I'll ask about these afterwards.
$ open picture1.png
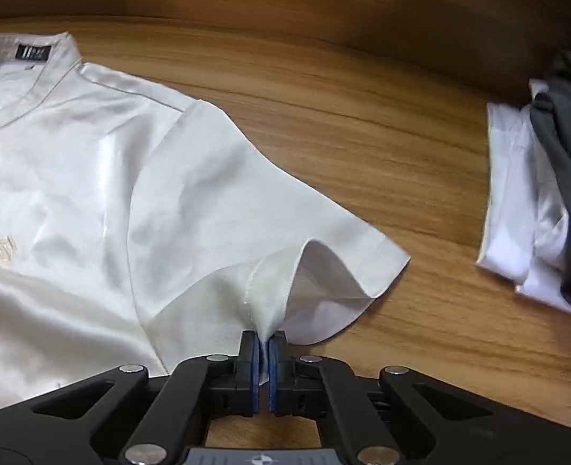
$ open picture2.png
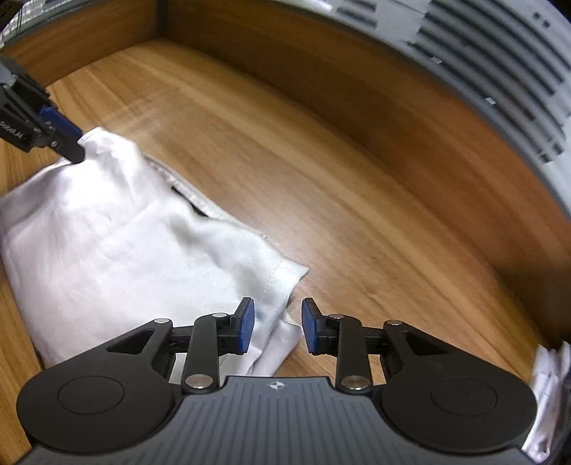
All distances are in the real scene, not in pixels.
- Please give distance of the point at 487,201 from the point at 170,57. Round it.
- Approx. 46 cm.
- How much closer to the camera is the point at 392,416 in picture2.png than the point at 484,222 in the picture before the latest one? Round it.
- 18 cm.
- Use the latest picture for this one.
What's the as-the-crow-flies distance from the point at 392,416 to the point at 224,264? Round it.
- Approx. 14 cm.
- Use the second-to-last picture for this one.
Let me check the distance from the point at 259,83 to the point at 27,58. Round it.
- Approx. 22 cm.
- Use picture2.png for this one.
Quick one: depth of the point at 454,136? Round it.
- Approx. 18 cm.
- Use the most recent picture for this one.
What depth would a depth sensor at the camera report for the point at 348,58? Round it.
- Approx. 20 cm.
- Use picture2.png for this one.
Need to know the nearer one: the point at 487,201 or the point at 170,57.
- The point at 487,201.
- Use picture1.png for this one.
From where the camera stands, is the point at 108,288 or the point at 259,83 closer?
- The point at 108,288.
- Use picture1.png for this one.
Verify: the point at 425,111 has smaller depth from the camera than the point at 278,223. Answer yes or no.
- No.
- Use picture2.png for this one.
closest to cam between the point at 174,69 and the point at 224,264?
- The point at 224,264.
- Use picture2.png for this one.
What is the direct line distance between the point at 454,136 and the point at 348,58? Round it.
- Approx. 12 cm.
